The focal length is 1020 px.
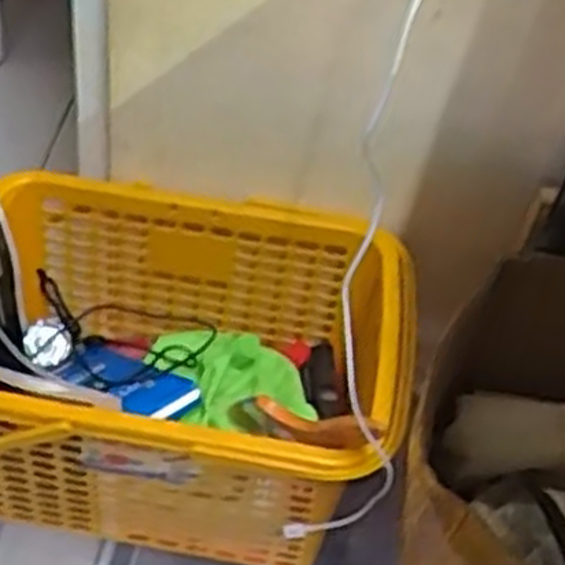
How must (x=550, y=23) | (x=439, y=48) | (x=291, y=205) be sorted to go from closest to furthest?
(x=550, y=23) < (x=439, y=48) < (x=291, y=205)

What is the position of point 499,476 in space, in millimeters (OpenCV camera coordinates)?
(162, 145, 767)

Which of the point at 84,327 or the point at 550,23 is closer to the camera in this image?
the point at 550,23

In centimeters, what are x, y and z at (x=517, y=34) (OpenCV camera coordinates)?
(16.2, -17.1, 71.9)

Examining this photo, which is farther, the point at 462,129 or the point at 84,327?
the point at 84,327

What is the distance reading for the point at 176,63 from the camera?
0.77 m

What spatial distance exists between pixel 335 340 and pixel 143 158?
0.23 m

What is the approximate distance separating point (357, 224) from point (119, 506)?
0.29 metres

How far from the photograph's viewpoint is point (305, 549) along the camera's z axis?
0.80 meters

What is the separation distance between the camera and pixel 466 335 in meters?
0.81

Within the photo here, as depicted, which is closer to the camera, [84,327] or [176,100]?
[176,100]

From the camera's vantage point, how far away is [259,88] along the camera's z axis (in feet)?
2.50

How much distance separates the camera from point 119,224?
876 mm

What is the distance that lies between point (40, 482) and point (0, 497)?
47 mm

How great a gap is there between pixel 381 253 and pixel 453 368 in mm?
112

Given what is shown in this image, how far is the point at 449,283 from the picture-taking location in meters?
0.90

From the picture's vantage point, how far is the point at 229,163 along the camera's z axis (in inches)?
32.74

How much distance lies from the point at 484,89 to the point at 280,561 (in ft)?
1.31

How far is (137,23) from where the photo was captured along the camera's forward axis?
0.76 meters

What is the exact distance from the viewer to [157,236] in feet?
2.89

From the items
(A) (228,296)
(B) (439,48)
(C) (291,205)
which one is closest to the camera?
(B) (439,48)

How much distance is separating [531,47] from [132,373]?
1.422 feet

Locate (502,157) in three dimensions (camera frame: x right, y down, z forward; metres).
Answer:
(0.166, -0.095, 0.785)
